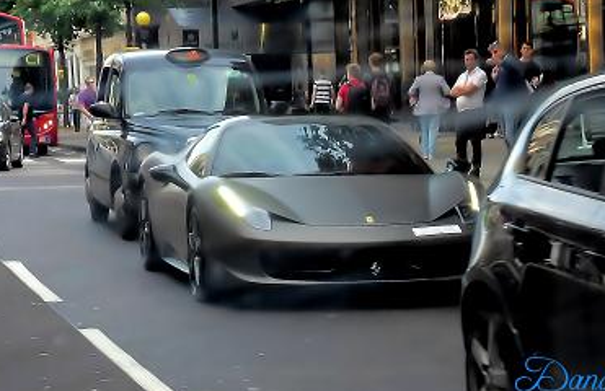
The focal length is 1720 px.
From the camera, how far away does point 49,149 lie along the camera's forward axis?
47.1 m

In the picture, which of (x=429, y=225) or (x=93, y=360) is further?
(x=429, y=225)

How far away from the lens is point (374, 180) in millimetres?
11011

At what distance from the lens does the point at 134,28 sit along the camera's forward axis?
183ft

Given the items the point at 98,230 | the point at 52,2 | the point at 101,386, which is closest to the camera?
the point at 101,386

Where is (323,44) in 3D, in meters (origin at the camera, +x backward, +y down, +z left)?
(-46.41, -4.08, -0.57)

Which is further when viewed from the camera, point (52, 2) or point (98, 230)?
point (52, 2)

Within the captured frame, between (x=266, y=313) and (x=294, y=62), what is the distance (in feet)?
130

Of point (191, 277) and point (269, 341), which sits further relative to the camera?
point (191, 277)

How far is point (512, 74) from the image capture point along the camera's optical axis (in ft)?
72.1

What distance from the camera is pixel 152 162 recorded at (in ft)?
43.8

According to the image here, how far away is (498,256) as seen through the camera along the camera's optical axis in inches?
231

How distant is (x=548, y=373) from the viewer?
5379 millimetres

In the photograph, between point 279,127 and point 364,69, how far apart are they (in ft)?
92.7

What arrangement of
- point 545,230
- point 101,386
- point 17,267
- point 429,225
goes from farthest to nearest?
point 17,267 > point 429,225 > point 101,386 > point 545,230

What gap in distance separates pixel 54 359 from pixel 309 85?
3937 centimetres

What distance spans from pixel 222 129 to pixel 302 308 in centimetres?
201

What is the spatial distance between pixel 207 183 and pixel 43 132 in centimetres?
3297

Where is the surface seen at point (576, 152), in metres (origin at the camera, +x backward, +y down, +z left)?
(-5.69, -0.14, -0.91)

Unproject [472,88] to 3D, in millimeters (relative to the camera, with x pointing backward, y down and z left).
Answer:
(-22781, -1418, -2252)

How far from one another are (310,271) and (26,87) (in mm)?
33019

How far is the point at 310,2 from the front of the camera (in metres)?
47.2

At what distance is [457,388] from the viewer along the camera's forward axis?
25.1 feet
